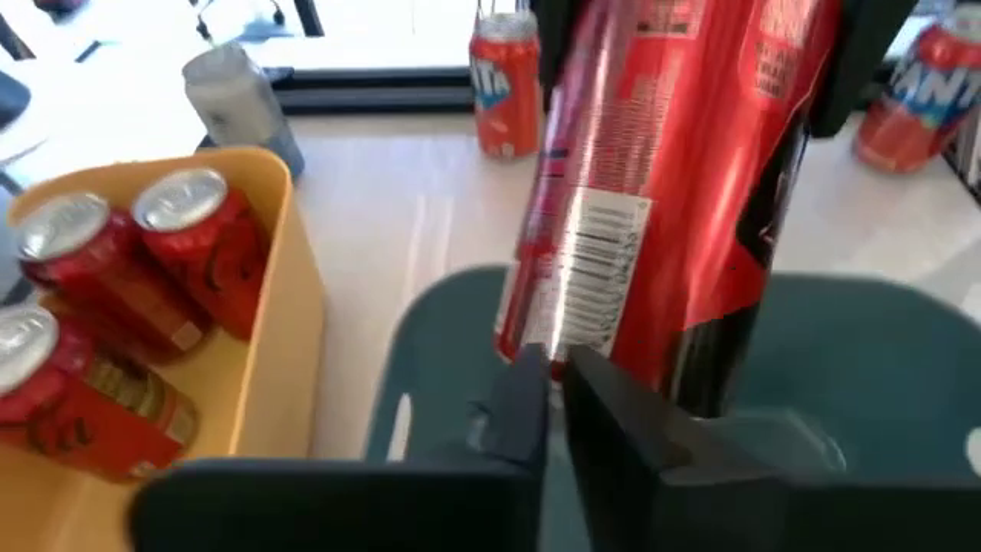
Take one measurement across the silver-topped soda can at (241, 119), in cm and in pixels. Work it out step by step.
Actual size ≈ 6.4 cm
Edge pixels: (210, 137), (275, 100)
Size in pixels = √((275 − 210)² + (137 − 100)²) = 75 px
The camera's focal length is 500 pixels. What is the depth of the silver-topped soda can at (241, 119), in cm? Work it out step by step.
Distance from the camera = focal length × actual size / size in pixels = 500 × 6.4 / 75 = 42.7 cm
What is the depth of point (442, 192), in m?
0.467
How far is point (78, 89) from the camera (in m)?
1.030
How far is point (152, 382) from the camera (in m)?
0.296
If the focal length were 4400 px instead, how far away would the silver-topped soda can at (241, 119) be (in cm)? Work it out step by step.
Distance from the camera = focal length × actual size / size in pixels = 4400 × 6.4 / 75 = 375.5 cm
